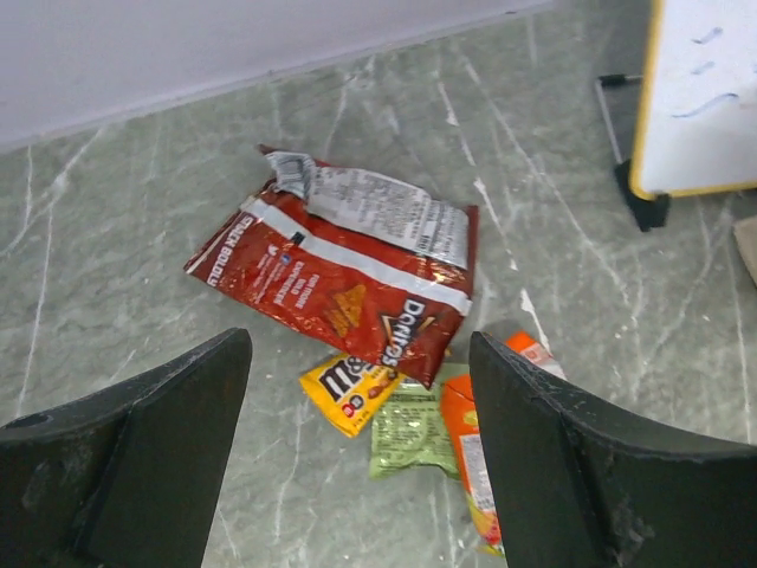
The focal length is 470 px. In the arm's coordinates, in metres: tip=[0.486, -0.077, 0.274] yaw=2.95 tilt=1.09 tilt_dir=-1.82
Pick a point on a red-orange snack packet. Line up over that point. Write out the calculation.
Red-orange snack packet: pixel (348, 255)
Going straight down, the gripper lands at: (357, 372)
Offset right in the picture ~ -0.009 m
Offset up in the picture ~ 0.097 m
Picture right, in the arm's axes = (cos(yaw), sin(yaw)) = (cos(2.95), sin(2.95)) = (-0.982, 0.190)
Picture up, in the arm's axes = (-sin(yaw), cos(yaw)) = (-0.190, -0.982)
Move = offset right * picture right + offset up * picture up = -0.009 * (-0.982, 0.190) + 0.097 * (-0.190, -0.982) = (-0.010, -0.097) m
New position = tip + move = (0.486, -0.077) + (-0.010, -0.097) = (0.476, -0.174) m
Distance to move = sqrt((-0.010)**2 + (-0.097)**2) = 0.098 m
Lined up already (within 0.02 m)? 0.098 >= 0.02, so no
